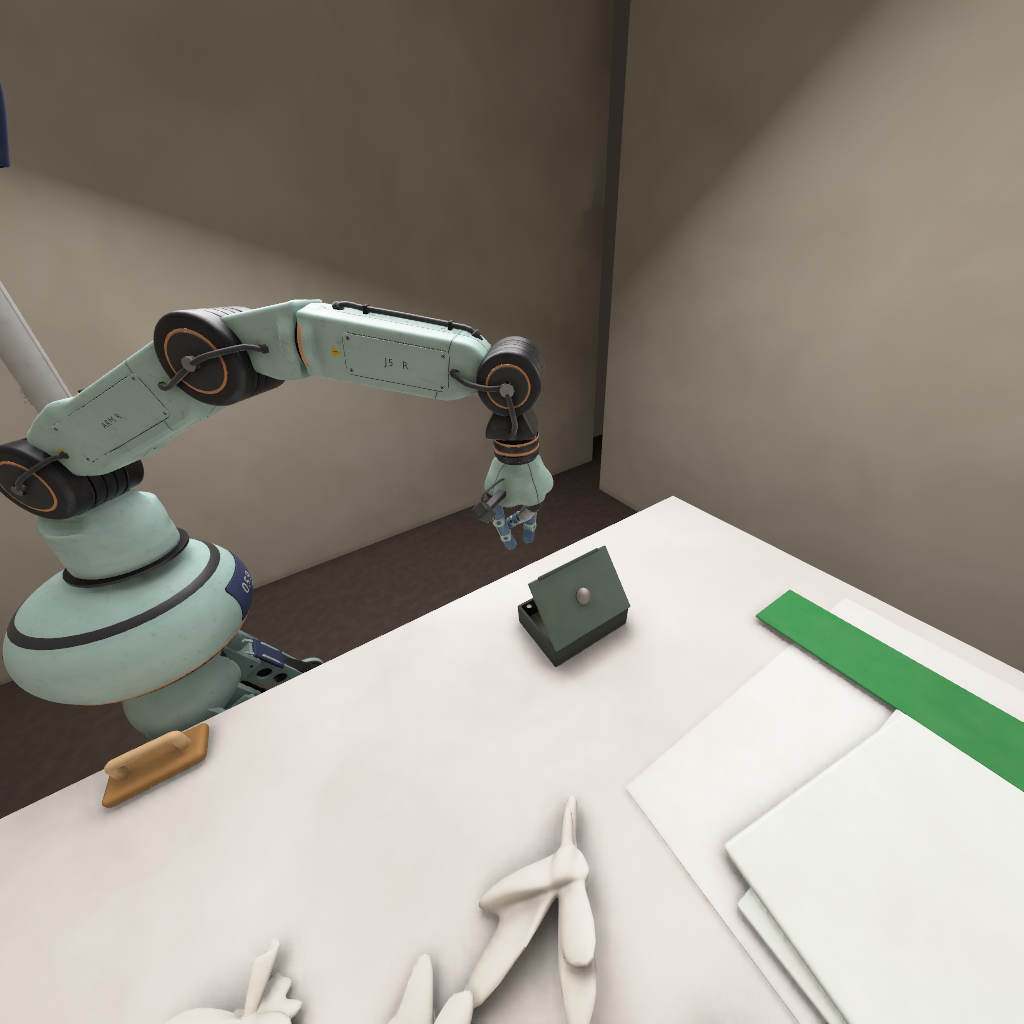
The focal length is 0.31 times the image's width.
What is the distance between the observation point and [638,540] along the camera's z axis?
0.968 meters

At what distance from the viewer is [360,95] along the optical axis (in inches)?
54.42

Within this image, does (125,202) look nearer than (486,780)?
No

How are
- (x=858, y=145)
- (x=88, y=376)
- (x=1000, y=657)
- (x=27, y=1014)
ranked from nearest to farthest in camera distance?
(x=27, y=1014) → (x=858, y=145) → (x=1000, y=657) → (x=88, y=376)

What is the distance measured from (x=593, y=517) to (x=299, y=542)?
1707 mm

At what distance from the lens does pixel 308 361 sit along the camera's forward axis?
0.412m

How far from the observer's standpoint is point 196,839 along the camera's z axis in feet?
1.696

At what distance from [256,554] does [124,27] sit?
1.862 meters

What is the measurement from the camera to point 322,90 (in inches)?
52.29

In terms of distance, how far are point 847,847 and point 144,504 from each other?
3.703 ft

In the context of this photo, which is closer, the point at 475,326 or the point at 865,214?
the point at 865,214

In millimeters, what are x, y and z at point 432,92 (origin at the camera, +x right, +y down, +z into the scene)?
(-319, -1682, 1481)

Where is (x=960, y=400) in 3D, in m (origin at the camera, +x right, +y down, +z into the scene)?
(1.250, -0.311, 1.030)

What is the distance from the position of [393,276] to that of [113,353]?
110.0 cm

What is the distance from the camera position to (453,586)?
191.4cm

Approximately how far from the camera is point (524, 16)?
1520 millimetres

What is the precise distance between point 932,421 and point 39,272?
110.85 inches

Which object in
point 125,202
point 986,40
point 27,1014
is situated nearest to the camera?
point 27,1014

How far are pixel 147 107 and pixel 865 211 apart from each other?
86.47 inches

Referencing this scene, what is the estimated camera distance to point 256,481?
178.6 cm

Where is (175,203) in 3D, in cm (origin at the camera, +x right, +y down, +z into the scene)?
(-115.9, -106.3, 127.3)

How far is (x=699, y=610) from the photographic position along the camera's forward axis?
77.0 cm

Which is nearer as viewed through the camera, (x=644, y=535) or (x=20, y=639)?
(x=20, y=639)
